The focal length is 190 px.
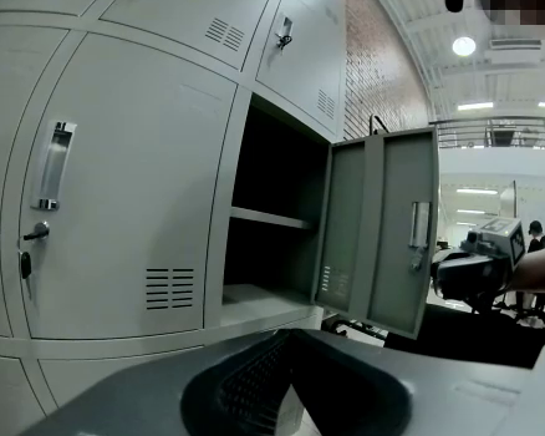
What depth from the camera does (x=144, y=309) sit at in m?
0.22

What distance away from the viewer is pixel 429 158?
0.28 m

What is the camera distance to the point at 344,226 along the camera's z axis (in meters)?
0.40

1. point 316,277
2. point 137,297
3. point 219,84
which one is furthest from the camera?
point 316,277

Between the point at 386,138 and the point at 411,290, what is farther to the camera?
the point at 386,138

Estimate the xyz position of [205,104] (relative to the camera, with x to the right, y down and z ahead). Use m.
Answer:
(-0.107, -0.180, 0.276)

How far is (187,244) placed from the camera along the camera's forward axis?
263 millimetres

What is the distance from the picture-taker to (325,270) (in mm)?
419

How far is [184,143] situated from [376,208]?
0.35 meters

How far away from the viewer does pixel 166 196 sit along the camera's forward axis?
24.7 centimetres

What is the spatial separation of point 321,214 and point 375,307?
10.04 inches

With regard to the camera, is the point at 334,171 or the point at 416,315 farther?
the point at 334,171

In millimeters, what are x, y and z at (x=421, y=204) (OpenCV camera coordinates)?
(259, -31, 272)

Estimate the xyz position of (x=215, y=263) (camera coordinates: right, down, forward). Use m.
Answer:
(-0.089, 0.069, 0.285)

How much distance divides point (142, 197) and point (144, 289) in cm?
12.2

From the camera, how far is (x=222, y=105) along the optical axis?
0.957 ft

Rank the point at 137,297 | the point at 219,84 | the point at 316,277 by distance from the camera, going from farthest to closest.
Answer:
the point at 316,277 → the point at 219,84 → the point at 137,297

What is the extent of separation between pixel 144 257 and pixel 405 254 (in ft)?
1.36

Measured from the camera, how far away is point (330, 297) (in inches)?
15.48

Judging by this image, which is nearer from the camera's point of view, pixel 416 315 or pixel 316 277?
pixel 416 315

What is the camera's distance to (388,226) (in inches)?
12.54

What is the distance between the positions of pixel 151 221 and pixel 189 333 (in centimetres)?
17.7

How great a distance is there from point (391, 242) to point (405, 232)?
32mm
